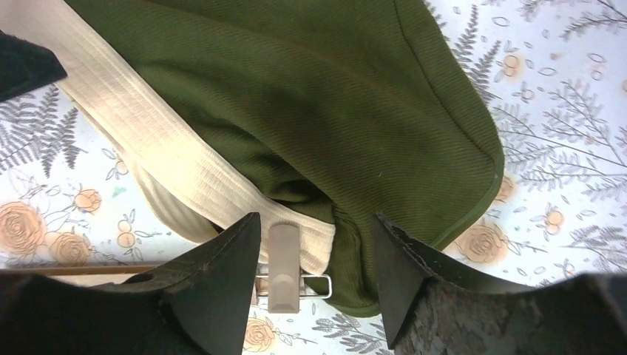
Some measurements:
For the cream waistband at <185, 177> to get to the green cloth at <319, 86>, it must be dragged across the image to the right.
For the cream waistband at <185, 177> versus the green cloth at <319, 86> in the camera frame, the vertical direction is down.
